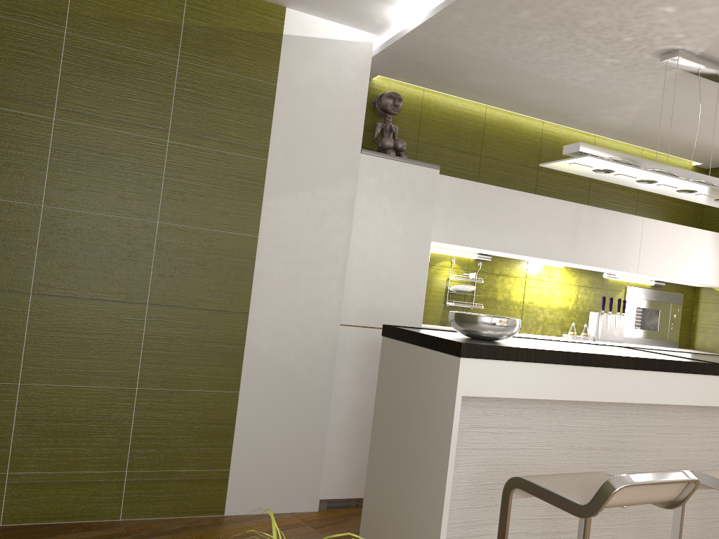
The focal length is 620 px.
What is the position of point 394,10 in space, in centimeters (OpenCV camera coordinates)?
(19, -136, 327)

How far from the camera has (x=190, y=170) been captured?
3192 millimetres

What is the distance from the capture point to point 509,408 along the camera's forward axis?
8.67 ft

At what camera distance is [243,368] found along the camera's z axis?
3334 mm

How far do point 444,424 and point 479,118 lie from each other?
9.02 ft

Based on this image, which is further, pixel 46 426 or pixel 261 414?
pixel 261 414

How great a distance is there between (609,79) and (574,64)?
0.31 meters

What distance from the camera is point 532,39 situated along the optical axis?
3216 mm

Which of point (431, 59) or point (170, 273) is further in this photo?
point (431, 59)

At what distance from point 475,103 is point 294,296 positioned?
2.05 metres

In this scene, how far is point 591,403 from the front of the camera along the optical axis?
9.29 feet

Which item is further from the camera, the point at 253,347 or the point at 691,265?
the point at 691,265

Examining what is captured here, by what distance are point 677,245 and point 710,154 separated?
2.64ft

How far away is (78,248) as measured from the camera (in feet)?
9.80

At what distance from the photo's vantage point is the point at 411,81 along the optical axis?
13.3ft

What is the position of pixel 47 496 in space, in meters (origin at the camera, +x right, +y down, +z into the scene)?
(-1.48, 1.08, 2.96)

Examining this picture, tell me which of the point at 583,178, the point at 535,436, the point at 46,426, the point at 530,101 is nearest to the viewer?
the point at 535,436

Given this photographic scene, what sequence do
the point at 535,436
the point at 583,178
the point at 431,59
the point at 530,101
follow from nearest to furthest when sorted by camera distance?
the point at 535,436, the point at 431,59, the point at 530,101, the point at 583,178

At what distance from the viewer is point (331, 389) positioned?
11.6 ft

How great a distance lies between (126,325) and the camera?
3084 millimetres

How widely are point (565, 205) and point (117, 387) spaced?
3.12 meters

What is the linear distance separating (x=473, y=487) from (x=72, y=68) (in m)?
2.64

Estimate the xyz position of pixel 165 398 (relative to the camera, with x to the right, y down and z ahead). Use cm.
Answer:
(-99, 66, 317)
